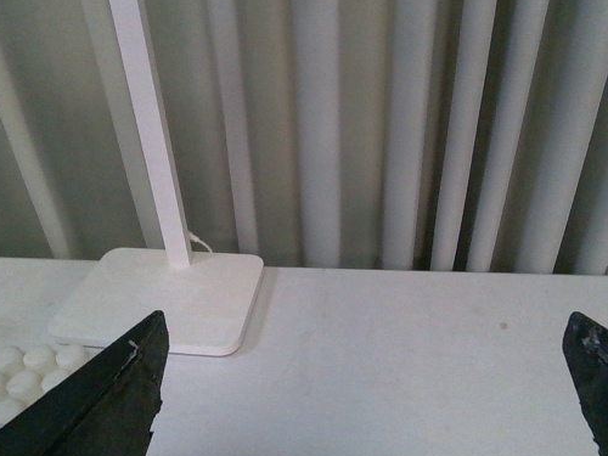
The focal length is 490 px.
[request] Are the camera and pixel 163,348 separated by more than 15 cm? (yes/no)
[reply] no
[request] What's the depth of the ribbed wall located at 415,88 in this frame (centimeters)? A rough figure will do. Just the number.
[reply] 51
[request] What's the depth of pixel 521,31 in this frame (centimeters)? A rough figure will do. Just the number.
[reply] 46
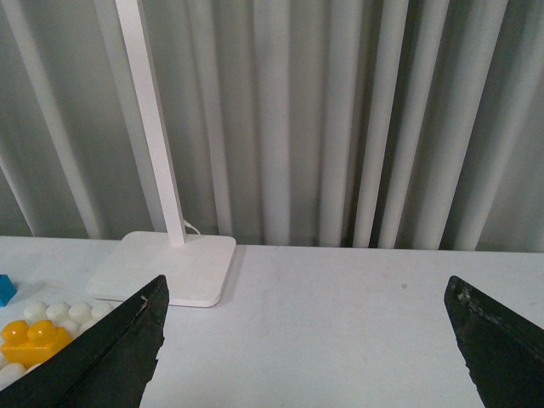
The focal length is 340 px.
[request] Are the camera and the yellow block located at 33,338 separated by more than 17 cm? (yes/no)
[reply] yes
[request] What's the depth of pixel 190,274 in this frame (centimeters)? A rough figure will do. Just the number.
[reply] 52
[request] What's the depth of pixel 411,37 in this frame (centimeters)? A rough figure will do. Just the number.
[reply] 46
